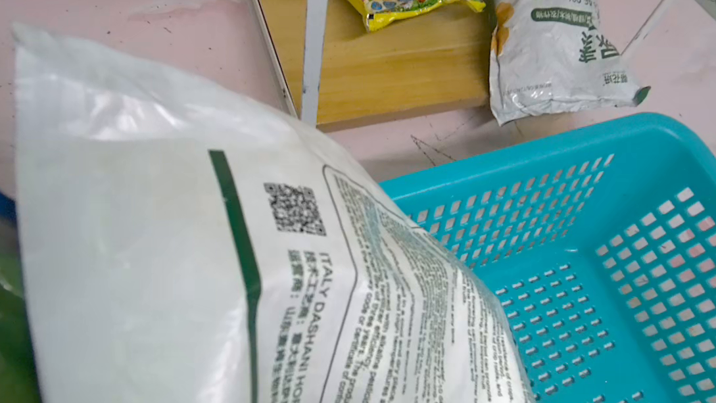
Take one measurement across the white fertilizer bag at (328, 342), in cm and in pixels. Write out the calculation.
Physical span ~ 14.5 cm
Endpoints: (39, 378), (504, 321)
Apparent span = sqrt((504 - 39)**2 + (378 - 321)**2) = 468 px
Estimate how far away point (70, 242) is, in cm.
9.0
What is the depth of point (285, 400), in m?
0.10
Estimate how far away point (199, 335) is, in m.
0.09
